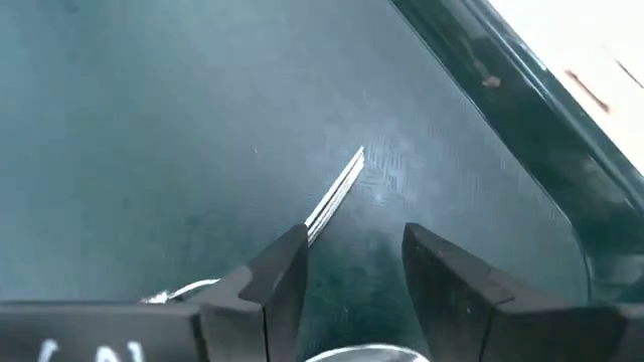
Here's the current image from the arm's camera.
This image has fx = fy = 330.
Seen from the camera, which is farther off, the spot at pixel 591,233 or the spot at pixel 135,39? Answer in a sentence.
Between the spot at pixel 591,233 and the spot at pixel 135,39, the more distant from the lens is the spot at pixel 135,39.
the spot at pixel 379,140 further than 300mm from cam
no
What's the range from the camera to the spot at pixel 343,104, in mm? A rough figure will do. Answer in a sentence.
Along the camera's viewing axis, the spot at pixel 343,104 is 149mm out.
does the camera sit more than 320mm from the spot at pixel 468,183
no
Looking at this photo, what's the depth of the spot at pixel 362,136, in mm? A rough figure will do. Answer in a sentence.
By my estimate, the spot at pixel 362,136 is 145mm from the camera.
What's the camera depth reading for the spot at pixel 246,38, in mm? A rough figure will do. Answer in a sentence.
From the lens, the spot at pixel 246,38 is about 156mm away.
